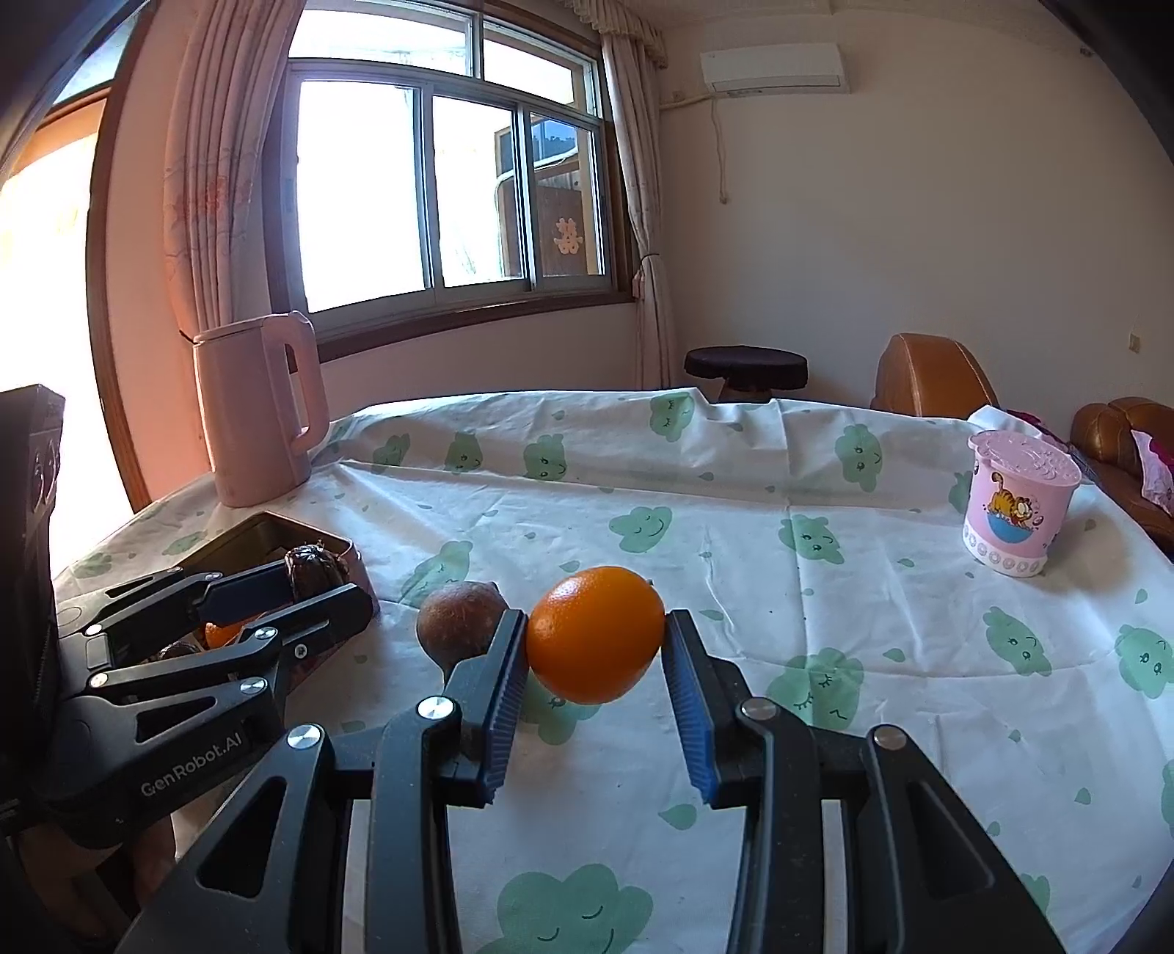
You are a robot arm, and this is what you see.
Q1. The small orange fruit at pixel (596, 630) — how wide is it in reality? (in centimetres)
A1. 3.7 centimeters.

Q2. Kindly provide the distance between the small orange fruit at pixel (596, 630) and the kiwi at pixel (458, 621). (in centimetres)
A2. 10.6 centimeters.

